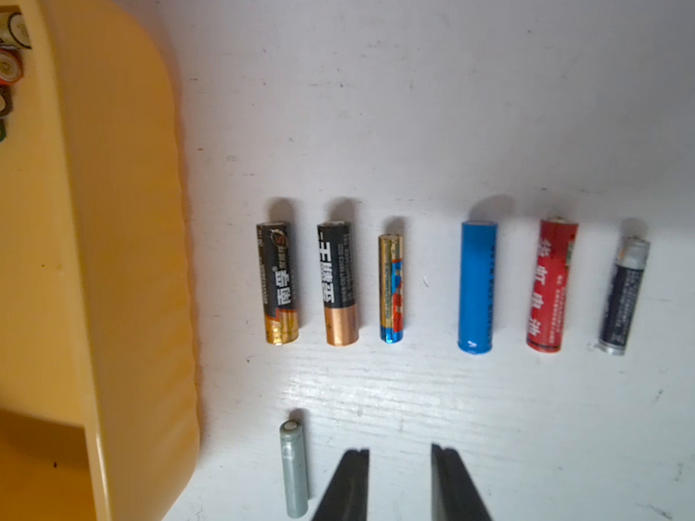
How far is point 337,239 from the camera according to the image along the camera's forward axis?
0.511ft

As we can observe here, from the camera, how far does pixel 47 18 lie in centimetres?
11.2

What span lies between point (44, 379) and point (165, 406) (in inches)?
3.77

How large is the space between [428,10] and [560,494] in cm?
19.5

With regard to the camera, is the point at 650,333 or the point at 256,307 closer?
the point at 650,333

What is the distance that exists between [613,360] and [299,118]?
0.157 m

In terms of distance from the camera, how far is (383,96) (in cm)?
15.1

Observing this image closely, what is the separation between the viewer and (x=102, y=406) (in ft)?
0.453

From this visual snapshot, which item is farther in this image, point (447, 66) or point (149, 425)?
point (149, 425)

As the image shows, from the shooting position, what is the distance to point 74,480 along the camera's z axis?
0.230 meters

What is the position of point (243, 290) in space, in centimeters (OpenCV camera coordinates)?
(-4.6, 1.2, 18.6)

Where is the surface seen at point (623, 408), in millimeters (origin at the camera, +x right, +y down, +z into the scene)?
(114, 56, 149)

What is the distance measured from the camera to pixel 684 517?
151mm

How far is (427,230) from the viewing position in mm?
157

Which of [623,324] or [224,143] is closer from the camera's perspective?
[623,324]

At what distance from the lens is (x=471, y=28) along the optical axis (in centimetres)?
13.8

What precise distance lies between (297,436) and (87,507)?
11.9 centimetres
